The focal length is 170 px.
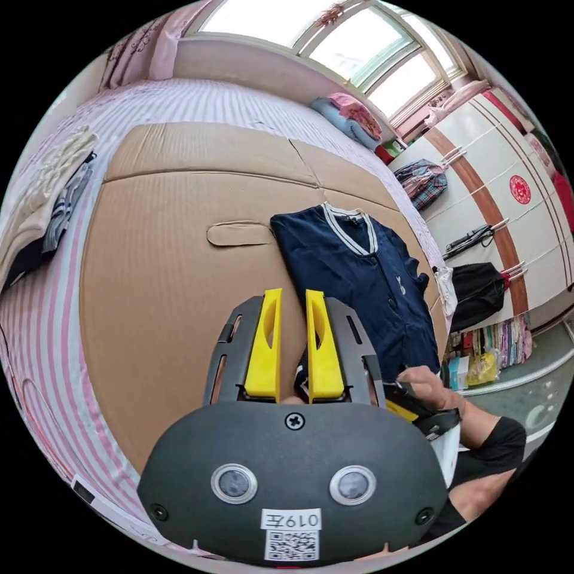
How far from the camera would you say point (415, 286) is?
2.048 ft

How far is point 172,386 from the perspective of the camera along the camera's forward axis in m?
0.177

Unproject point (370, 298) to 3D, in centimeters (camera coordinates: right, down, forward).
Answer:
(22.2, 2.1, 43.3)

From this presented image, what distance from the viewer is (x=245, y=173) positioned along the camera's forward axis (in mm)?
379

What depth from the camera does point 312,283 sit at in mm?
340

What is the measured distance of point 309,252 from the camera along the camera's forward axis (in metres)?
0.368

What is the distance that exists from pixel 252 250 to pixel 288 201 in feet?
0.679

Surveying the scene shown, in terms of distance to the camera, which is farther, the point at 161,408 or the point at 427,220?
the point at 427,220

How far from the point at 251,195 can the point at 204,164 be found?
15.6 centimetres

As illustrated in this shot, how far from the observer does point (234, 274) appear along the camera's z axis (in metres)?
0.282

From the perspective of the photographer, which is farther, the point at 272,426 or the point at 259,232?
the point at 259,232

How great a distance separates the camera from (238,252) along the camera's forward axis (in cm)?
30.0

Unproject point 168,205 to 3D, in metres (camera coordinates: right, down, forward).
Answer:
(-0.237, -0.165, 0.254)

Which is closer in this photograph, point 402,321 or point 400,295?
point 402,321

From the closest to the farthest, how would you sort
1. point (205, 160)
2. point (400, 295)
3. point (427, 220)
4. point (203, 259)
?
point (203, 259)
point (205, 160)
point (400, 295)
point (427, 220)

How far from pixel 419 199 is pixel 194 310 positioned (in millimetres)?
3019

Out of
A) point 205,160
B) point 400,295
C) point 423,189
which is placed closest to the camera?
point 205,160

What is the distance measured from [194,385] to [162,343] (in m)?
0.075

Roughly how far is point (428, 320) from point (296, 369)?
730 millimetres

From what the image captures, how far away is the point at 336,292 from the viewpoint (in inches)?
14.77

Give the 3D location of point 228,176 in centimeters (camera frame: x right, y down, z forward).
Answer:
(-15.2, -28.4, 34.9)

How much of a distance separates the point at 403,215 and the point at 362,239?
83.6 cm

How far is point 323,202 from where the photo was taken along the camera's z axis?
1.654 feet
